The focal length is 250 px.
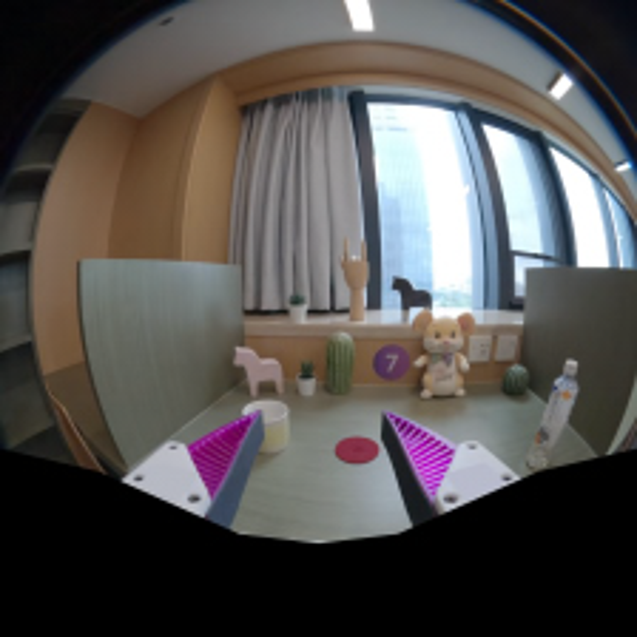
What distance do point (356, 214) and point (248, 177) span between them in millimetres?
580

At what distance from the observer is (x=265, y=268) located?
102.8 cm

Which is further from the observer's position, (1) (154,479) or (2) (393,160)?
(2) (393,160)

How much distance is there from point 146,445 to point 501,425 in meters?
0.810

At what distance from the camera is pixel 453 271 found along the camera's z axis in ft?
4.186

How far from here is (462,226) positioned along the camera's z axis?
4.024 feet

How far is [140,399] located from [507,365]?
41.49 inches

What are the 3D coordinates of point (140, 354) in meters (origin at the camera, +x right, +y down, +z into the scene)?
(-0.348, 0.071, 0.389)

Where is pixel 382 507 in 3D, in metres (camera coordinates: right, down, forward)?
(0.098, 0.294, 0.290)

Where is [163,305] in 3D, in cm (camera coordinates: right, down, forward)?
(-33.3, -2.5, 45.8)

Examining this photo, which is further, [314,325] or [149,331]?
[314,325]

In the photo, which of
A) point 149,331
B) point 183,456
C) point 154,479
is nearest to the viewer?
point 154,479

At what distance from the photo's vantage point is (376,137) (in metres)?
1.196

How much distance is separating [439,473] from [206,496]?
3.49 inches

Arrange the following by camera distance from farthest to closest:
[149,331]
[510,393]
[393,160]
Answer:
[393,160] → [510,393] → [149,331]

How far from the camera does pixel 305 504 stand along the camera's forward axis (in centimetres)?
30.9

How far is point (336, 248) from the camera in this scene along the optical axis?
3.487 ft

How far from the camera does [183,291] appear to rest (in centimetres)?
52.7

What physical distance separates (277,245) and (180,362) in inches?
27.44

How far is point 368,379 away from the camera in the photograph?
2.573 feet

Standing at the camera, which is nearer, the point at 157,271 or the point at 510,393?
the point at 157,271

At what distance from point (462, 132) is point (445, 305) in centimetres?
123.6

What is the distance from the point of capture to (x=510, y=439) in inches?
14.65
